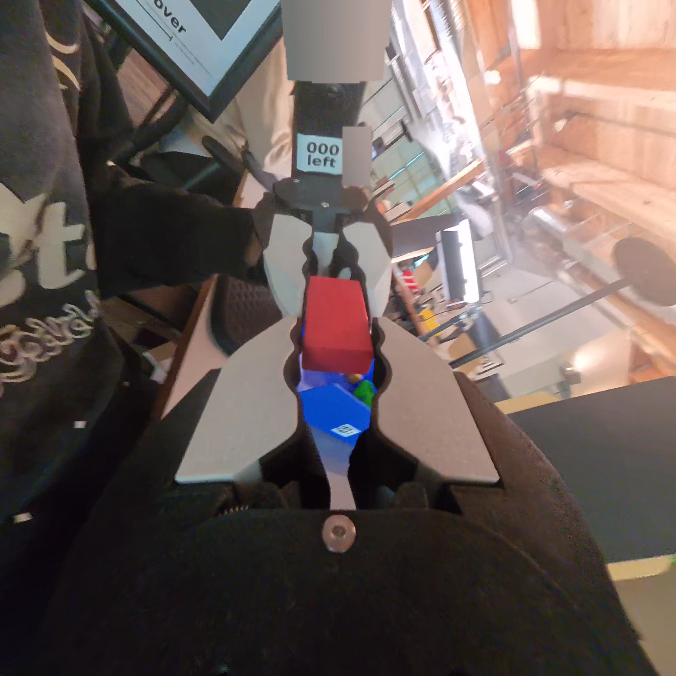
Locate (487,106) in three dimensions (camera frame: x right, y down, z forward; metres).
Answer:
(2.140, -3.319, 4.060)

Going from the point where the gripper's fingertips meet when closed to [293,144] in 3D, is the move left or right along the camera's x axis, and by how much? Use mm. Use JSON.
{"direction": "left", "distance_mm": 33}

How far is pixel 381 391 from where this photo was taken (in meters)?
0.09

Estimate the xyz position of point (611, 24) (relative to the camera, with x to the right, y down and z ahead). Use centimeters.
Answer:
(252.1, -289.4, 261.5)

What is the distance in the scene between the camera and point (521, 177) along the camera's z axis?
4.44 metres

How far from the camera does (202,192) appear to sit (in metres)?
0.92

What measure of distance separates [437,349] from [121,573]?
2.85 m

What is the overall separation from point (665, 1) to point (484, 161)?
2.48m

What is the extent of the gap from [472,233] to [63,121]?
1.00m

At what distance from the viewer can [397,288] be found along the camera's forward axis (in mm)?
3087

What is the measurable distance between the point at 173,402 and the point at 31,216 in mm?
174

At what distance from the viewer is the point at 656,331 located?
12.846 feet

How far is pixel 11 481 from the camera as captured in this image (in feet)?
0.58

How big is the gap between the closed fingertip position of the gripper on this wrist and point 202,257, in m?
0.21

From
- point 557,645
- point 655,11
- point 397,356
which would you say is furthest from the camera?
point 655,11

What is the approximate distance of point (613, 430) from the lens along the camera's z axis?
0.58m

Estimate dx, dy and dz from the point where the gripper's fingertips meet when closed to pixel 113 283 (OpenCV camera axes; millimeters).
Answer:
(-232, -48, 149)

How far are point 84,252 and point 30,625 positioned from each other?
0.860 ft

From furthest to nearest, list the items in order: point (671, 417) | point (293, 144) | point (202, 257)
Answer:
point (671, 417)
point (202, 257)
point (293, 144)

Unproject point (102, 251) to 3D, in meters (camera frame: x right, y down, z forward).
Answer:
(-0.225, -0.083, 0.270)

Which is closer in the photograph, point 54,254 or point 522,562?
point 522,562

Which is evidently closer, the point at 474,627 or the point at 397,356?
the point at 474,627

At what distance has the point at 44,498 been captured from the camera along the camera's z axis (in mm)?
208

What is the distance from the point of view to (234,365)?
0.09 meters

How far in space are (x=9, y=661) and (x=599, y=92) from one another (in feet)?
14.32

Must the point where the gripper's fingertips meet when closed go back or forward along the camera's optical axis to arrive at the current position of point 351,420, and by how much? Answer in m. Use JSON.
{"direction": "forward", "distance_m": 0.293}
